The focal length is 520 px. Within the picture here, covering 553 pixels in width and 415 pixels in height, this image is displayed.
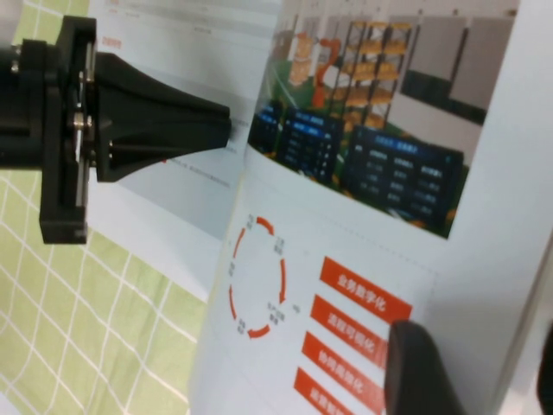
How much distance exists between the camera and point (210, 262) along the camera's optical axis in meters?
0.32

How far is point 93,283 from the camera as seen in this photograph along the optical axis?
407 millimetres

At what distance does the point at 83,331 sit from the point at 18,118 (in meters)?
0.23

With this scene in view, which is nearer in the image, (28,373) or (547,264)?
(547,264)

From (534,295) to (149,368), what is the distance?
12.14 inches

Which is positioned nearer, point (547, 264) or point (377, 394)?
point (547, 264)

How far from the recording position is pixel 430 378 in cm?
9.0

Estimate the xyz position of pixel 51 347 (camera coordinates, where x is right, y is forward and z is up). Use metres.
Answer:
(-0.191, 0.452, -0.110)

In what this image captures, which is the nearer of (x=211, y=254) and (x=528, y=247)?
(x=528, y=247)

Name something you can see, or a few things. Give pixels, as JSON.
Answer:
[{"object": "page", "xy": [363, 258]}]

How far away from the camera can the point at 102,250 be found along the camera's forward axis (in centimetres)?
39.7

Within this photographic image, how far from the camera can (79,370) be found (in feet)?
1.39

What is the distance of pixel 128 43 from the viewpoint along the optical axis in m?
0.37

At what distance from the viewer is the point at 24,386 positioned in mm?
484

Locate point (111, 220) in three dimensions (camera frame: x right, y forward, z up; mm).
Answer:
(-120, 388, -1)

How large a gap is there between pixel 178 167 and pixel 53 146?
10.5 cm

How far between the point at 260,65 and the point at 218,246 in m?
0.11

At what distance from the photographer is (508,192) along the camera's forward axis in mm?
108
